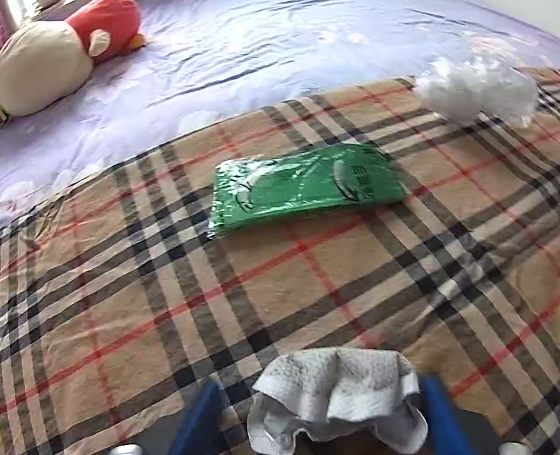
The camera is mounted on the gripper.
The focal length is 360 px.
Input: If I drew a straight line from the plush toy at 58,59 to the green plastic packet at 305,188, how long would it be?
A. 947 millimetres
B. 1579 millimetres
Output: A
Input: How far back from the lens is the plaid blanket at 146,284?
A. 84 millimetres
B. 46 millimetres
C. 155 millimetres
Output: C
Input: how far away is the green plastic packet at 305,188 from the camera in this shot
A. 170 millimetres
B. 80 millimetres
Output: A
